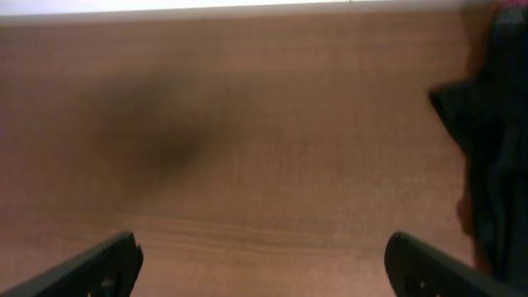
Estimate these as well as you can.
Please estimate the fingertips' distance from the black fabric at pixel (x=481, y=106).
Answer:
Estimated at 0.393 m.
